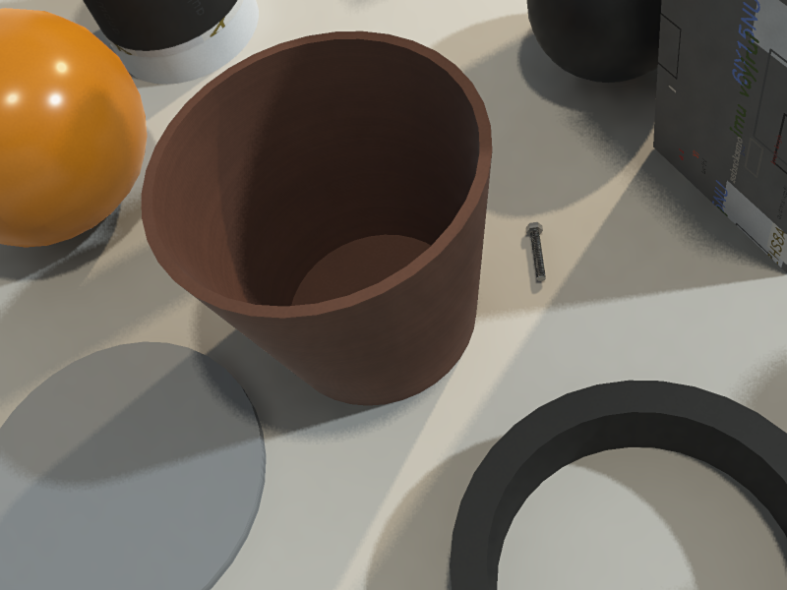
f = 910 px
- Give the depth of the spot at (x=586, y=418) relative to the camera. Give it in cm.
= 23.4
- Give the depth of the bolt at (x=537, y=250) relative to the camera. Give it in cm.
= 28.8
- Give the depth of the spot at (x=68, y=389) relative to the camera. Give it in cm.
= 29.6
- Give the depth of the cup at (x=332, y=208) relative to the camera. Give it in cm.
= 29.2
